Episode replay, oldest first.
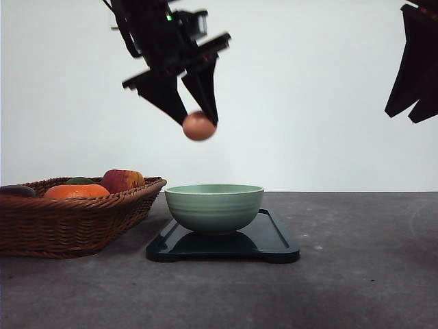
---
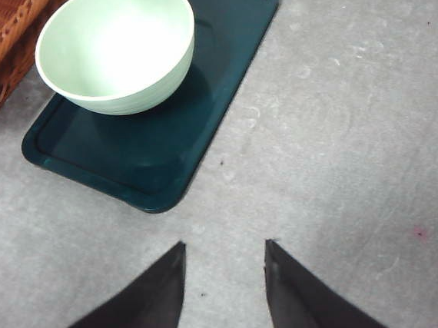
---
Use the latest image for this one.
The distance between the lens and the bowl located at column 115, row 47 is thirty-four centimetres.
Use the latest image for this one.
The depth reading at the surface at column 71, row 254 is twenty-eight centimetres.
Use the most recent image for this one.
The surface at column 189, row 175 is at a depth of twenty-nine centimetres.
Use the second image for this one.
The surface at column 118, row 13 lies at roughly thirty-four centimetres from the camera.
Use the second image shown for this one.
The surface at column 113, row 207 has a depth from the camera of twenty-nine centimetres.
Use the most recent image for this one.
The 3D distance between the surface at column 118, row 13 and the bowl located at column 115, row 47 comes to three centimetres.
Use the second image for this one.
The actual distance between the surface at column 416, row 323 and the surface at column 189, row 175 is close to nineteen centimetres.
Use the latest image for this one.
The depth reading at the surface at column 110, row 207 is twenty-nine centimetres.
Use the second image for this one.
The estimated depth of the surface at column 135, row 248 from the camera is twenty-seven centimetres.
